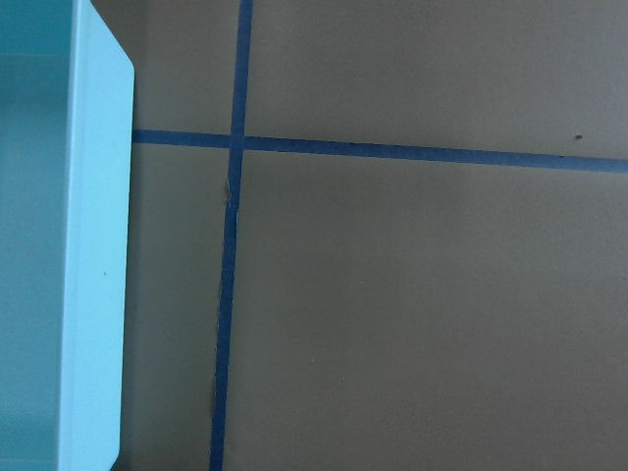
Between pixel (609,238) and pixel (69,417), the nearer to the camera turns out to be pixel (69,417).
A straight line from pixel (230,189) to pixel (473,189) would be seven inches long.
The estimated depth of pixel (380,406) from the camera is fourteen inches.
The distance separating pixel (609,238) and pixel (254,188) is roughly eleven inches.
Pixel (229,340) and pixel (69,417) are five inches apart.
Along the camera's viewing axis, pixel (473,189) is fourteen inches out.
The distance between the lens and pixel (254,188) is fourteen inches.
